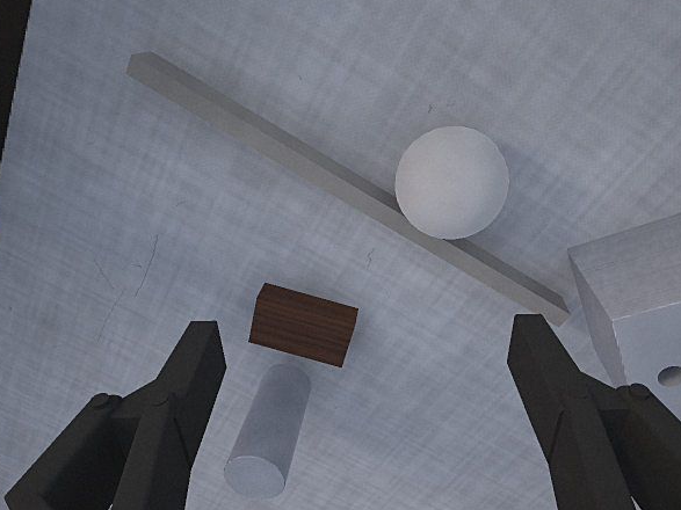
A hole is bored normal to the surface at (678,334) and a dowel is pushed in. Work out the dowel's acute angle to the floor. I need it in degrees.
90
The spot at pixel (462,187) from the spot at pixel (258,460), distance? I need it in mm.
190
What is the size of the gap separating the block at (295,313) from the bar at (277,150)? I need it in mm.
68
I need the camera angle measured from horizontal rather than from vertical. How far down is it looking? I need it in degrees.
63
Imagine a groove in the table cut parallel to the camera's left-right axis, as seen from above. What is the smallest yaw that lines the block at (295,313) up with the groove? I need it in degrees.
14
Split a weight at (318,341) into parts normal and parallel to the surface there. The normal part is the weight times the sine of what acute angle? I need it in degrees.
90
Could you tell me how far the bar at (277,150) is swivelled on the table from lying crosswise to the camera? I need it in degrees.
29
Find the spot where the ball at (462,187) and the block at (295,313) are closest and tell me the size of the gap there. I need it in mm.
81
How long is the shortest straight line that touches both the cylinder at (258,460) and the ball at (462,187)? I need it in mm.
148
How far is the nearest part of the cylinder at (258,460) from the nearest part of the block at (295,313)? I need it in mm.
25
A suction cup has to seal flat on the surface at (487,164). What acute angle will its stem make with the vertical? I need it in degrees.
50
